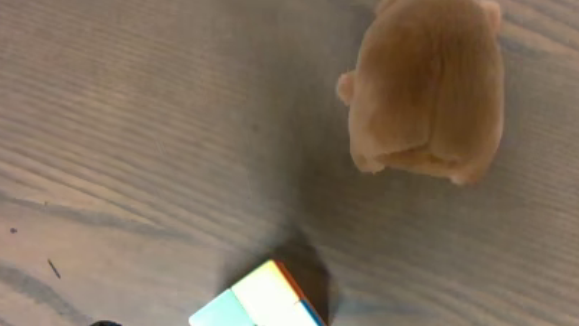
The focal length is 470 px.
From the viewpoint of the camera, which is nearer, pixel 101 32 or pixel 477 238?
pixel 477 238

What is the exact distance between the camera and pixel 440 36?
8.84 inches

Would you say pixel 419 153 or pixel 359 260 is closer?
pixel 419 153

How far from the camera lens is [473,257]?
273 millimetres

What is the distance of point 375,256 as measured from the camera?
0.913 feet

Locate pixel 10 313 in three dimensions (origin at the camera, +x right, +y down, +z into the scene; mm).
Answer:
(-162, 88, 288)

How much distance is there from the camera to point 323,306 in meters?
0.274

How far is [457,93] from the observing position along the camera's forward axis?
223mm

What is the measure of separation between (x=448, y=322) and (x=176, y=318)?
0.527 ft

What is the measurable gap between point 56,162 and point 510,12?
313mm

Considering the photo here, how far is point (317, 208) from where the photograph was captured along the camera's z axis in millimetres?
288

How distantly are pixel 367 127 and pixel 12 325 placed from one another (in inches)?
9.26

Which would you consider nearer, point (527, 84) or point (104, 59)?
point (527, 84)

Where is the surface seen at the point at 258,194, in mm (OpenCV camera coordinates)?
(-18, 19, 293)

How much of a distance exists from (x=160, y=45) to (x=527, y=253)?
0.887 feet

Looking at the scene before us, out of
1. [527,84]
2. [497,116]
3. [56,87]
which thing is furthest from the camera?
[56,87]

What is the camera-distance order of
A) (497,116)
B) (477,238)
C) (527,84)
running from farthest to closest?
(527,84), (477,238), (497,116)

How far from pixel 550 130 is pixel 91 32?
0.309 m

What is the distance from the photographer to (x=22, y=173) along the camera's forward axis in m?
0.308

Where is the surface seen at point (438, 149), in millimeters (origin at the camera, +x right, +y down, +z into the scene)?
(76, -7, 231)

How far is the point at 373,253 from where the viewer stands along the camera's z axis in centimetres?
27.9

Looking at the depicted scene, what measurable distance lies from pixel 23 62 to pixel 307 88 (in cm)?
18.5

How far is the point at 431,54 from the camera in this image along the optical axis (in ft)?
0.732
